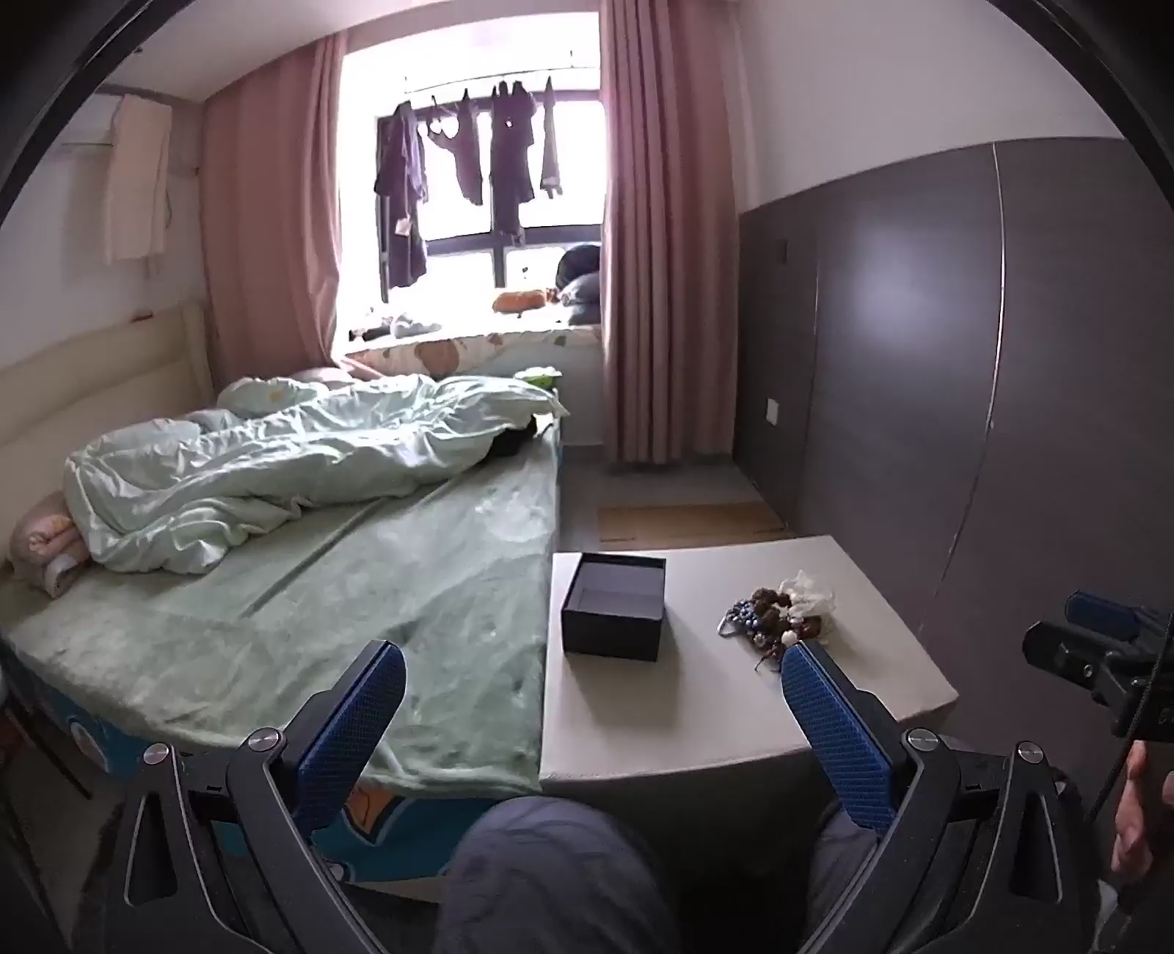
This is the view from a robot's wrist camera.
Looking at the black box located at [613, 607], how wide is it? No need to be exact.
10 cm wide.
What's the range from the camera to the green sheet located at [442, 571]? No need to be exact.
60 cm, roughly.
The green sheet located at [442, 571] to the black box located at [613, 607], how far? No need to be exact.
My estimate is 27 cm.
